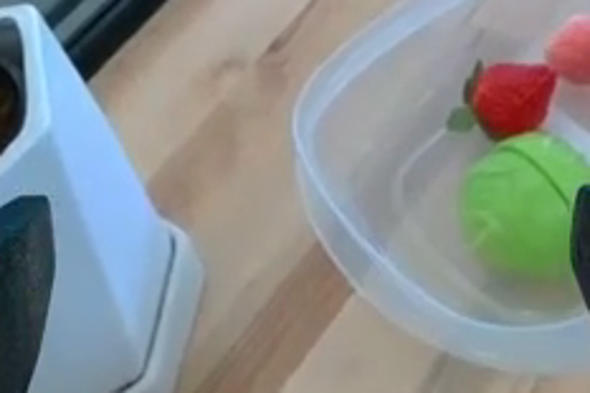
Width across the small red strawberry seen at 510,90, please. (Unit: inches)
Looks like 1.4 in.

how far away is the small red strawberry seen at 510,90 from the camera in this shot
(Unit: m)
Roughly 0.338 m from the viewpoint.

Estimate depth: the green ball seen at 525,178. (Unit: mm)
Around 291 mm.

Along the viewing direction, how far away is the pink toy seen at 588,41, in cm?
Its depth is about 35.1 cm.

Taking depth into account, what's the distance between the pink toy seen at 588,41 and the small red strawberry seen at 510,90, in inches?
Looks like 1.8 in.

